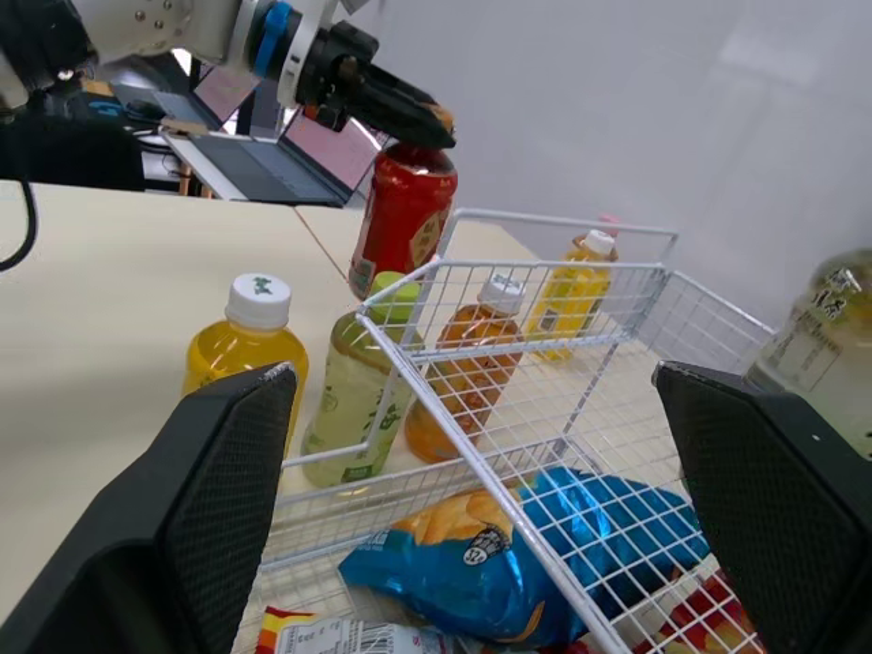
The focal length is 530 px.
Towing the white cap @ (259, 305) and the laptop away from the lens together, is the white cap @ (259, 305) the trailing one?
yes
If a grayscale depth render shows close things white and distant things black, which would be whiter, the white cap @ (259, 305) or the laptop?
the white cap
